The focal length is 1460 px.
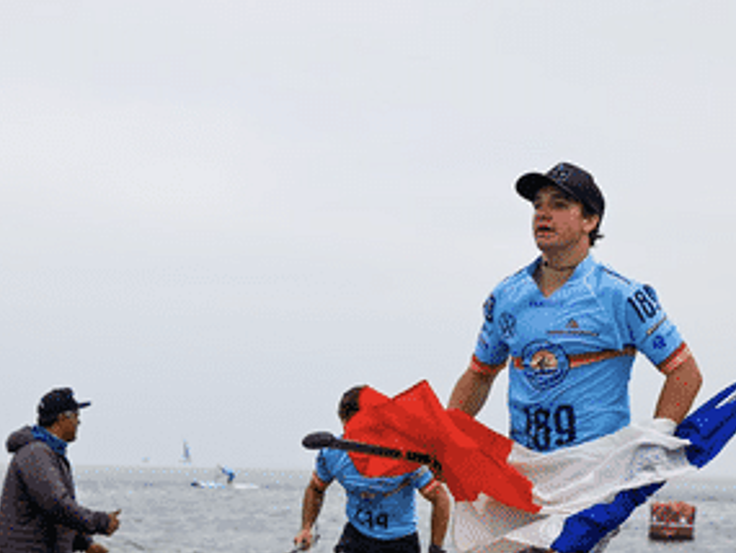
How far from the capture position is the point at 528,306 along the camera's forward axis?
6.00 m

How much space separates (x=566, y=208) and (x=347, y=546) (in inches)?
172

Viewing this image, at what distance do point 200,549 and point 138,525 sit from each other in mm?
19267

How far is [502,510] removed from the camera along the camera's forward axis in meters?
6.02

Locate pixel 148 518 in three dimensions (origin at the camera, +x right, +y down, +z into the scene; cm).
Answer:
(-1040, 1147, 6960)

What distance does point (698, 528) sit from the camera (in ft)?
226

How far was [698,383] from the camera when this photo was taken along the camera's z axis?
5840mm

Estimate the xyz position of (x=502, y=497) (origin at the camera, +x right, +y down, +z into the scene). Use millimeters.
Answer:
(551, 905, 5962)

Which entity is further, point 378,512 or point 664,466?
point 378,512

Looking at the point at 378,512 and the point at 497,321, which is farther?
the point at 378,512

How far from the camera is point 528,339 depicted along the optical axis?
5930mm

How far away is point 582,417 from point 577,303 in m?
0.46

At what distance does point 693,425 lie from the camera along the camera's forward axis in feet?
19.2

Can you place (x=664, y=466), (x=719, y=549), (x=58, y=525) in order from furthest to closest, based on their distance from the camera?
(x=719, y=549) → (x=58, y=525) → (x=664, y=466)

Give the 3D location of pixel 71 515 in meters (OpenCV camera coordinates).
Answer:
(-1.82, 1.47, 9.01)

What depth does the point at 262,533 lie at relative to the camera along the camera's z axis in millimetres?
56450

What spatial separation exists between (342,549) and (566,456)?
4138 mm

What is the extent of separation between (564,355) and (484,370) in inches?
22.3

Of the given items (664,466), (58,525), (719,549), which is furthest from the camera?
(719,549)

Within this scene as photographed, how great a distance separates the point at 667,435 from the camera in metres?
5.77

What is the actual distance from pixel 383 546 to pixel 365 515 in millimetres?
242

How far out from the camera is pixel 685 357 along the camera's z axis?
229 inches

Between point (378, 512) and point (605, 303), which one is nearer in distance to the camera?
point (605, 303)
